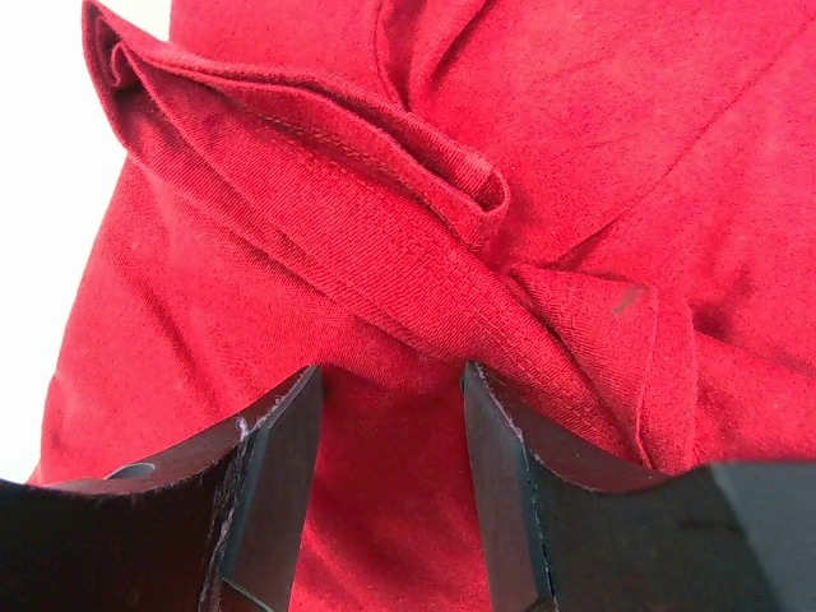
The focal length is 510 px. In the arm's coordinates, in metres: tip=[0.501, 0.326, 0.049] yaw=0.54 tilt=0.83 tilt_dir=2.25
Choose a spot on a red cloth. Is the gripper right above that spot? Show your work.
Red cloth: at (386, 191)
Going straight down, the gripper lands at: (393, 374)
Error right in the image ≈ 0.000 m
Error up in the image ≈ 0.053 m
Image right, in the arm's axes = (cos(yaw), sin(yaw)) = (cos(0.54), sin(0.54)) = (0.858, 0.514)
Image up, in the arm's axes = (-sin(yaw), cos(yaw)) = (-0.514, 0.858)
Move = error right × image right + error up × image up = 0.000 × (0.858, 0.514) + 0.053 × (-0.514, 0.858) = (-0.027, 0.045) m
Target = tip + move = (0.501, 0.326) + (-0.027, 0.045) = (0.474, 0.371) m
Length of the move = √((-0.027)² + 0.045²) = 0.052 m
Lined up (within 0.02 m)? 0.052 ≥ 0.02, so no
